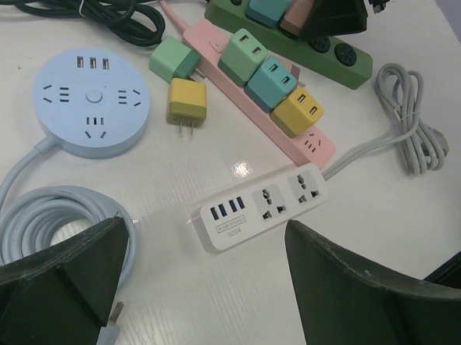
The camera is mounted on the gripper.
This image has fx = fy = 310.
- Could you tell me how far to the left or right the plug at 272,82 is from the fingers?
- Right: 6.2 cm.
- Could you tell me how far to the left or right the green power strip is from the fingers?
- Right: 1.7 cm.
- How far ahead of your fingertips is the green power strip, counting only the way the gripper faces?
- 32.9 cm.
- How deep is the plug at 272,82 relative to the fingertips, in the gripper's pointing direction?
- 20.3 cm.
